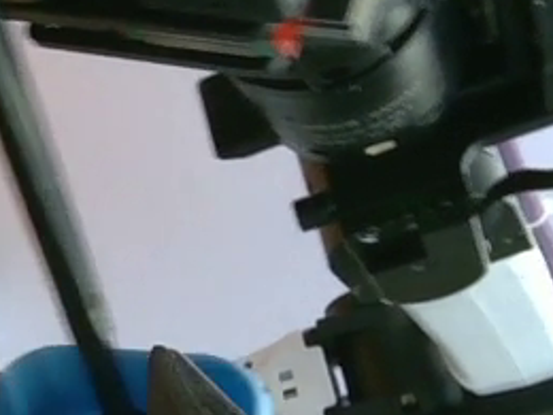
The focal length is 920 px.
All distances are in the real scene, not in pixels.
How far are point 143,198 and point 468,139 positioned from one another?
0.605 metres

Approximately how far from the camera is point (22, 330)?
88.7cm

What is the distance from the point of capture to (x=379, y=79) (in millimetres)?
217

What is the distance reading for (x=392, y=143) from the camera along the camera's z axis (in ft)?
0.844

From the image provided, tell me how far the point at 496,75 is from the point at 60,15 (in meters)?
0.142

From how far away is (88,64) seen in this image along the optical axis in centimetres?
80.3

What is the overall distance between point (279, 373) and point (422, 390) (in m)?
0.076

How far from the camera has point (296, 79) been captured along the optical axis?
215mm

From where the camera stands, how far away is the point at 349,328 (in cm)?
52.3

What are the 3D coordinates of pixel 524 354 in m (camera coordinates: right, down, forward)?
(0.106, 0.067, 0.448)

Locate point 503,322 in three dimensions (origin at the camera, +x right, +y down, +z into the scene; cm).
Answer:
(8.8, 4.8, 40.7)

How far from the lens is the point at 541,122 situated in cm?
26.2

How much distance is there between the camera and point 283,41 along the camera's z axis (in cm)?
13.7

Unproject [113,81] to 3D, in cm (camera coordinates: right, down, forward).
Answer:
(-14.4, -11.1, 80.8)

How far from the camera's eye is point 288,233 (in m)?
0.854
